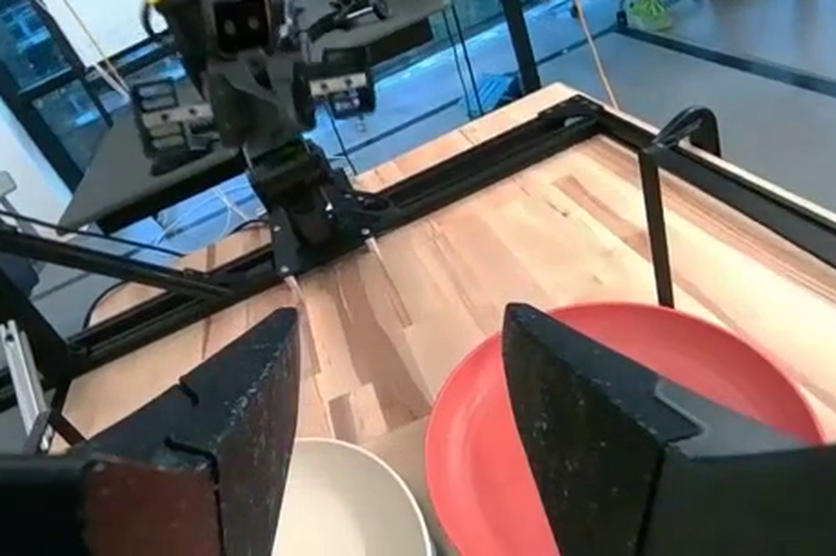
1. How far apart sideways are the gripper tips and the red plate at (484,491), and in what direction? Reply in plain English.
Looks like 2.7 inches right.
2. I'm the arm. In my wrist camera, how far is the red plate above or below where I'm pointing? Reply in plain English.
Go 8.0 inches down.
